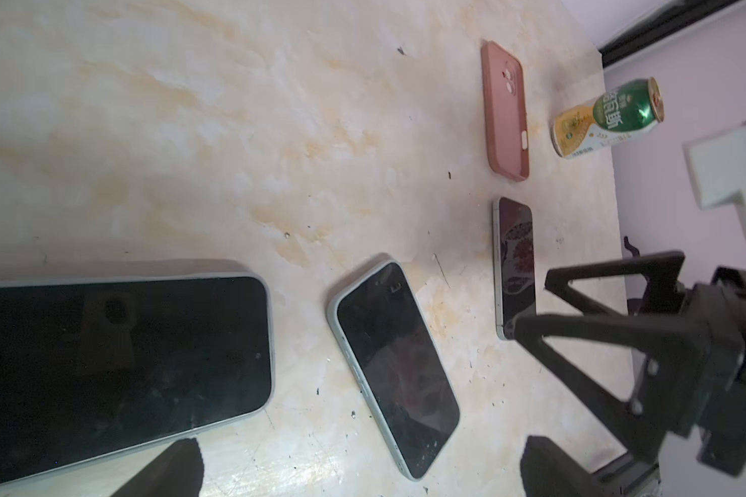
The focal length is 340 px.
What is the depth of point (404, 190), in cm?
29.3
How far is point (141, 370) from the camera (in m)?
0.156
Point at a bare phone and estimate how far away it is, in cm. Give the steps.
Location: (376, 321)
Edge pixels: (357, 280), (440, 451)
Size in the image = sqrt((440 - 357)^2 + (451 - 280)^2) = 190 px
True size ≈ 14.9 cm
Depth = focal length * true size / size in the image = 340 * 14.9 / 190 = 26.7 cm
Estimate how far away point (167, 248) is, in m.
0.178
